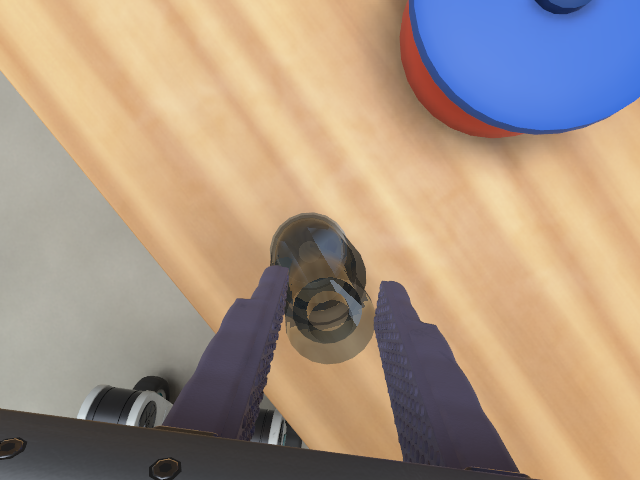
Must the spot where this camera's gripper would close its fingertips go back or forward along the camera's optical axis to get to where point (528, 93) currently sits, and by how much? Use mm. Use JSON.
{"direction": "forward", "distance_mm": 77}

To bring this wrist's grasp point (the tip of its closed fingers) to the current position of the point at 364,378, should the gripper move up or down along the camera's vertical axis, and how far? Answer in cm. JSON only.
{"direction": "down", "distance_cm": 11.1}

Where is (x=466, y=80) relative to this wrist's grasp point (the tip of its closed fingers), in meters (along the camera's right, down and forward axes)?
(0.092, -0.134, 0.079)

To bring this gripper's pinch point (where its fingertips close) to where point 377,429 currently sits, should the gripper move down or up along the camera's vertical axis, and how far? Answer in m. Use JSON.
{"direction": "down", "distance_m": 0.165}

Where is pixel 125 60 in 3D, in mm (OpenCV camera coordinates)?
(-181, -167, 398)

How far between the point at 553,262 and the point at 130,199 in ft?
1.346

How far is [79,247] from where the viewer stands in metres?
1.195

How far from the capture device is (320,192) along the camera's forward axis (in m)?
0.407

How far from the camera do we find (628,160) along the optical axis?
1.284 feet

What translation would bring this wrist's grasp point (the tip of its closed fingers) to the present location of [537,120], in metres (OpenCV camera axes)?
(0.141, -0.108, 0.081)

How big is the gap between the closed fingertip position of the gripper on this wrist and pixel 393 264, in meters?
0.216

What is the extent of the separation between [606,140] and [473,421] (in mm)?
387

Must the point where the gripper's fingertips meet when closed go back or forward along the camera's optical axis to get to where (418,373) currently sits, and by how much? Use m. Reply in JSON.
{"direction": "back", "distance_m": 0.082}

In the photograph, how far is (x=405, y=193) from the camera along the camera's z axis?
1.324 ft

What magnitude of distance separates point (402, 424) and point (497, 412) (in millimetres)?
358

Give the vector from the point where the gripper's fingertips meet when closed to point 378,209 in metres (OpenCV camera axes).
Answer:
(0.050, -0.056, 0.200)

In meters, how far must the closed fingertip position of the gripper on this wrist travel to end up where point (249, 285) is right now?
0.228

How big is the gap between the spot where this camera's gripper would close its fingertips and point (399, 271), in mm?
219

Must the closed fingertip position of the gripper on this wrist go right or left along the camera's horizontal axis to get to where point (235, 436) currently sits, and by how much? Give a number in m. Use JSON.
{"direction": "left", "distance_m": 0.023}

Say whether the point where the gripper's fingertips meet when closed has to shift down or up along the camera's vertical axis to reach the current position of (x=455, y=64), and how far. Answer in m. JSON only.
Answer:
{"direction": "up", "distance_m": 0.144}
